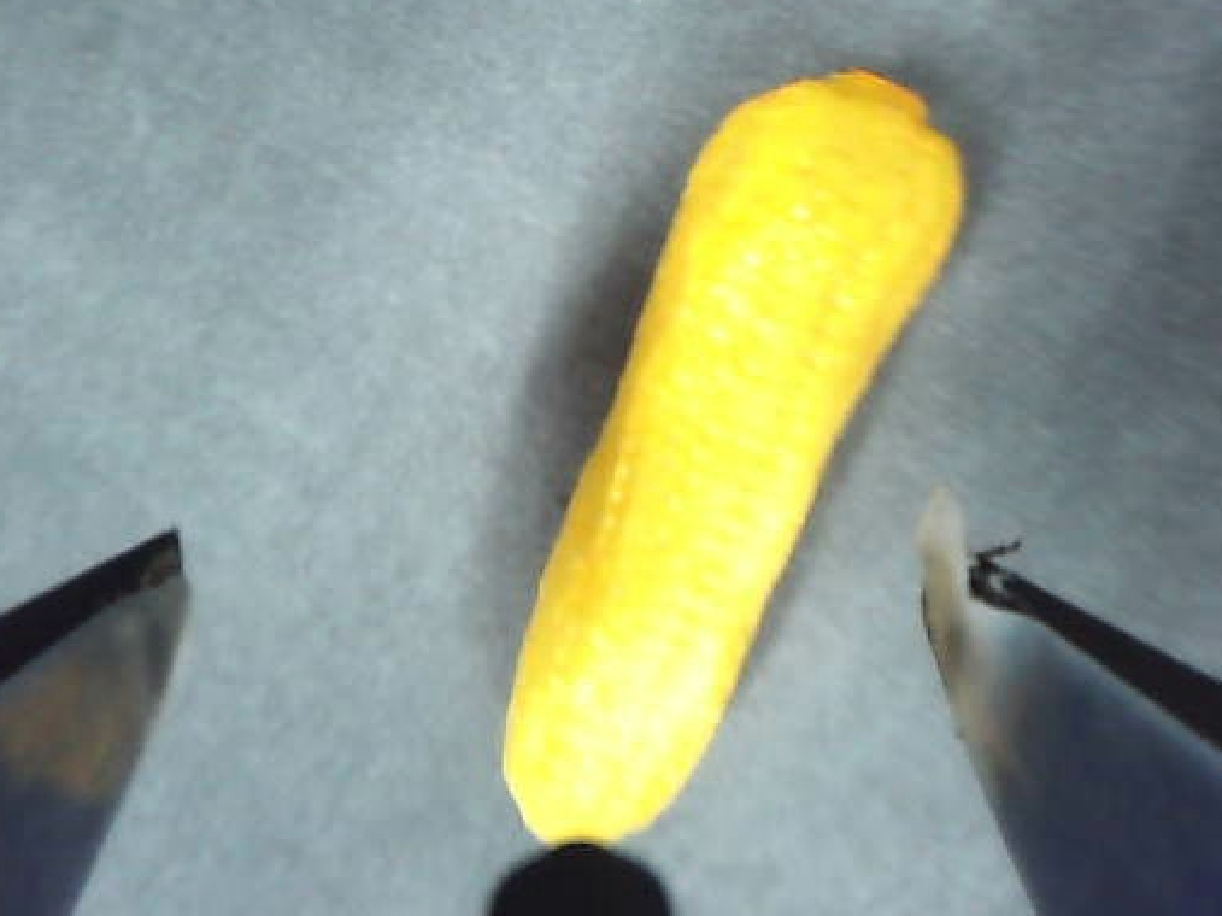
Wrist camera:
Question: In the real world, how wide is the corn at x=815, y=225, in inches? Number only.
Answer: 1.4

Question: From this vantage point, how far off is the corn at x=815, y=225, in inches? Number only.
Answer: 6.4

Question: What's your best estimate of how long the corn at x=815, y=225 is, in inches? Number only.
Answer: 5.2

